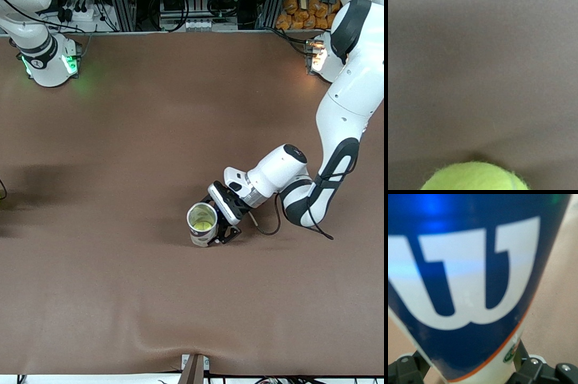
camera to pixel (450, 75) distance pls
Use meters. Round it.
0.16 m
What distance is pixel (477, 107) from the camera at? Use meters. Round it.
0.17 m
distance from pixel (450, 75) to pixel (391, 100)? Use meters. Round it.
0.03 m
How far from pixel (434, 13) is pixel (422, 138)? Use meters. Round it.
0.07 m
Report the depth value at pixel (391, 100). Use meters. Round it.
0.16 m
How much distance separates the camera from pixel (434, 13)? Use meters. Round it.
0.15 m
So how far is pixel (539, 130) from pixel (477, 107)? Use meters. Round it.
0.04 m
